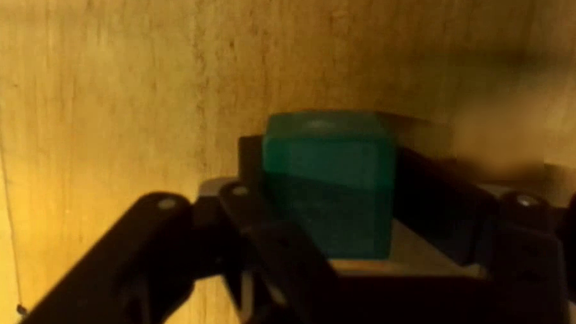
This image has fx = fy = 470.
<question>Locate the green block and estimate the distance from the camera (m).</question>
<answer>(330, 188), 0.144m</answer>
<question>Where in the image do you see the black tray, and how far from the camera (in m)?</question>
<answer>I don't see any black tray in this image.</answer>
